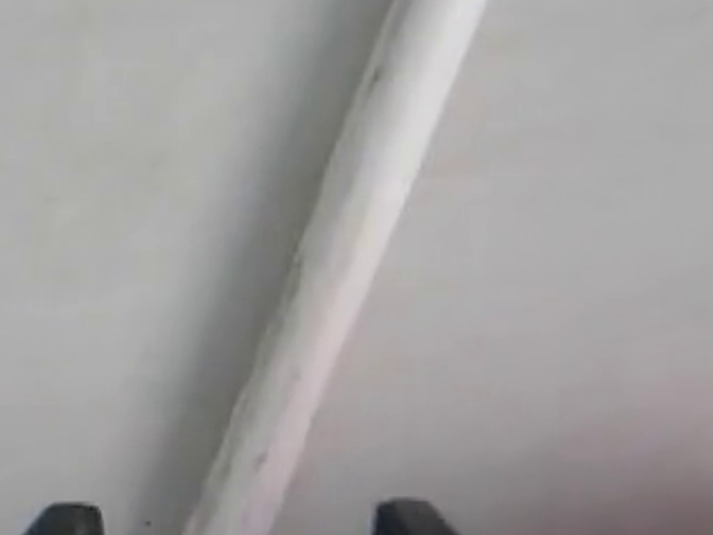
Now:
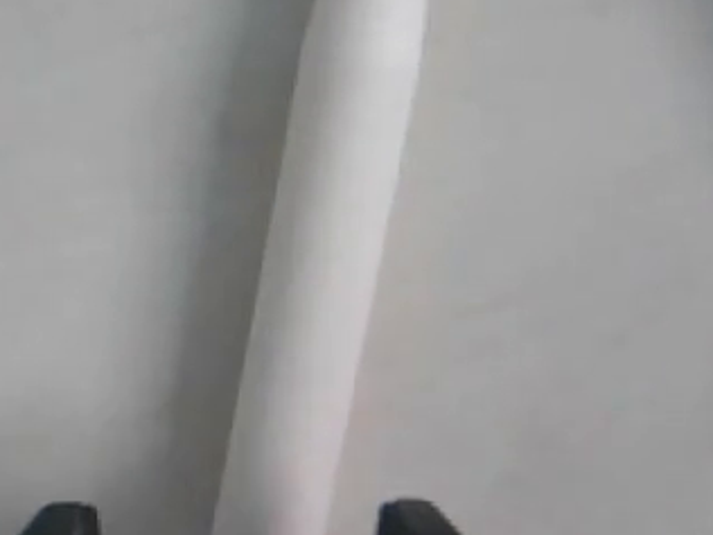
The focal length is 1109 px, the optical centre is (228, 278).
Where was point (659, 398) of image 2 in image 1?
out of view
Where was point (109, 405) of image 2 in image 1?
out of view
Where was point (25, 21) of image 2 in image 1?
out of view
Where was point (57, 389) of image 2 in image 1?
out of view
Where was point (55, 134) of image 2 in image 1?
out of view
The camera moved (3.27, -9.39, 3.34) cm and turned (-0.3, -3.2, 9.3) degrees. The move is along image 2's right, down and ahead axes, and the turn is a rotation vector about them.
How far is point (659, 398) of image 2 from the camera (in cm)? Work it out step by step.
Same point in image 1: out of view, so can't triangulate
Estimated depth ≈ 14.3 cm
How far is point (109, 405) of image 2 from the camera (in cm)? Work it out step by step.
Same point in image 1: out of view, so can't triangulate
Estimated depth ≈ 15.5 cm
